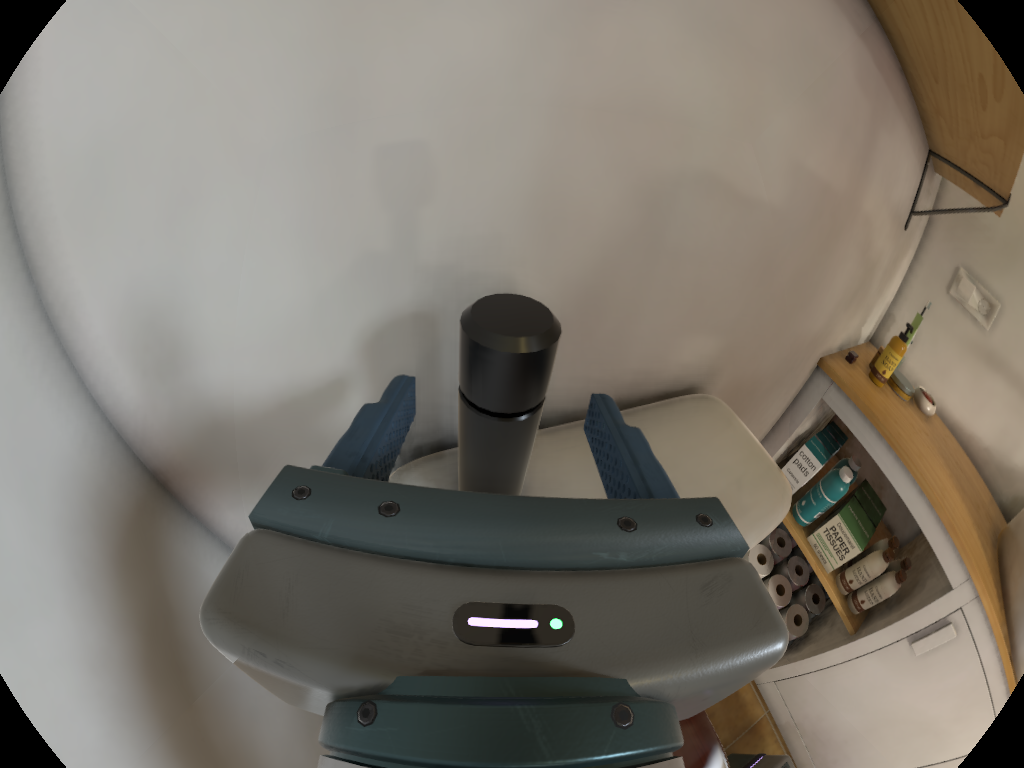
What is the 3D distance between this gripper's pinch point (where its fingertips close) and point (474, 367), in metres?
0.033

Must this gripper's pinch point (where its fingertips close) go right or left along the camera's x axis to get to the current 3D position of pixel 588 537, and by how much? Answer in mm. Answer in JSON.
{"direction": "right", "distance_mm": 20}

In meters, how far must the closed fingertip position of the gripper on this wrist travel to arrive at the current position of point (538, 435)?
0.120

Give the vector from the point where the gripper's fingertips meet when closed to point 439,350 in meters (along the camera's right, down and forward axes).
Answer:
(-0.039, -0.029, 0.047)

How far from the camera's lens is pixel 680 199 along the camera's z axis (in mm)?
190

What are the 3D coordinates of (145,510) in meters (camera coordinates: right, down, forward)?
(-0.284, 0.098, 0.155)

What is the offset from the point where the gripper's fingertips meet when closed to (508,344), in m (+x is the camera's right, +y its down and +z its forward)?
(0.003, -0.023, -0.038)

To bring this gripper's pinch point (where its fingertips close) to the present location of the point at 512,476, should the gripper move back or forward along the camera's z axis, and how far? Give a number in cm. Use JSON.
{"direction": "forward", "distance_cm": 2.0}

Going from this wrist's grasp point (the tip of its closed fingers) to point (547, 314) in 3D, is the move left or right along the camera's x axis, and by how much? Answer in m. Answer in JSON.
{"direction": "right", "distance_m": 0.019}

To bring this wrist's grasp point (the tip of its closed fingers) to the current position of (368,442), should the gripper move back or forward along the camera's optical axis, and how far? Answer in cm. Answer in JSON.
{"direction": "back", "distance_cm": 5.8}

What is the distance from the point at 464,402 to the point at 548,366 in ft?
0.136

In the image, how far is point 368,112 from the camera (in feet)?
0.359

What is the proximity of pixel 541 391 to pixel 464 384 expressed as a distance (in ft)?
0.106

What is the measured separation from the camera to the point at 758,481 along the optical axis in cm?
25.7

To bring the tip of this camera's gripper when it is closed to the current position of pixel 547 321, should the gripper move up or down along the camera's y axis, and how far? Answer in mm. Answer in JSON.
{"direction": "up", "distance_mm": 33}

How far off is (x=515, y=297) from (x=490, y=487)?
0.335 feet

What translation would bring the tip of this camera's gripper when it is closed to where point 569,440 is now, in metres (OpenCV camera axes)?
(0.050, 0.035, 0.111)

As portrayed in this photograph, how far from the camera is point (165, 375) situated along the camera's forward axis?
0.465ft

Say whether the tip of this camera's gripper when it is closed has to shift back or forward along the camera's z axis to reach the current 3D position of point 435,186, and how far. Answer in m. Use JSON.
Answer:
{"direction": "back", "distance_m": 0.019}

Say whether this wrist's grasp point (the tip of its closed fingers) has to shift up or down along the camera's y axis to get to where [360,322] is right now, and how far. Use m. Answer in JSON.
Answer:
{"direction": "up", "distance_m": 0.042}
